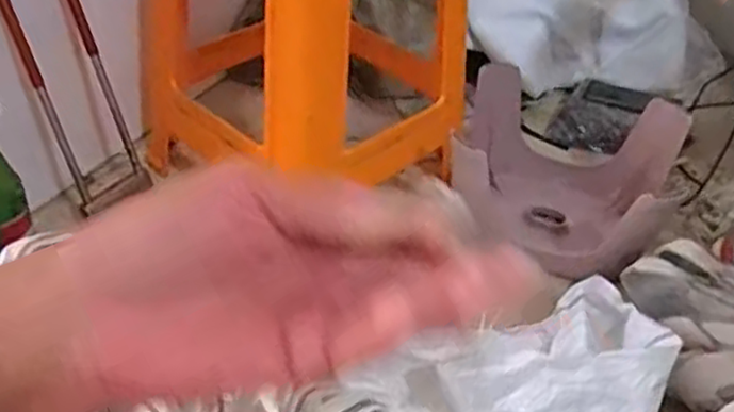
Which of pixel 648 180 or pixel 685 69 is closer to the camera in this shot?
pixel 648 180

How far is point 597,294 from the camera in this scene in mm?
923

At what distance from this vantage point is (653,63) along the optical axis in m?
1.40

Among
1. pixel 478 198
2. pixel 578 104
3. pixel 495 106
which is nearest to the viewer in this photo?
pixel 478 198

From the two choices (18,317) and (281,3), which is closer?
(18,317)

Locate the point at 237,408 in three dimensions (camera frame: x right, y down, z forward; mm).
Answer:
(-100, 156, 607)

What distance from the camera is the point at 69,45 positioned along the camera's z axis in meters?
1.01

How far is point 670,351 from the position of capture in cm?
81.2

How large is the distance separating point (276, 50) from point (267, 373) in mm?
747

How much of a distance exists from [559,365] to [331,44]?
1.482 feet

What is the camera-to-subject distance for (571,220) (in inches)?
45.21

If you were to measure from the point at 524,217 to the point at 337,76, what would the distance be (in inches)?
14.94

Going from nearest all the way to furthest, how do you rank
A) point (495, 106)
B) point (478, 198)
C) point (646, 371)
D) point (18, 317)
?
point (18, 317)
point (646, 371)
point (478, 198)
point (495, 106)

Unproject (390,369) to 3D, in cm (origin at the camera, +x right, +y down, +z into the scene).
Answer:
(2.3, 16.3, 77.8)

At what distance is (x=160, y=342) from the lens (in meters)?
0.21

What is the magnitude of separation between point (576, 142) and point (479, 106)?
203mm

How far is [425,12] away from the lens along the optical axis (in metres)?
1.29

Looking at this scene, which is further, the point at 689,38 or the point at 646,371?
the point at 689,38

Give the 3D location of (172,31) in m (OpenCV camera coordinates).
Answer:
(-0.310, -0.278, 1.241)

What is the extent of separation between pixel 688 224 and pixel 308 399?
76.5 centimetres

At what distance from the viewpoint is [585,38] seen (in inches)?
56.03

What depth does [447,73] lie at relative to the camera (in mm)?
1080

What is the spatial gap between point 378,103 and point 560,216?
38.4 centimetres
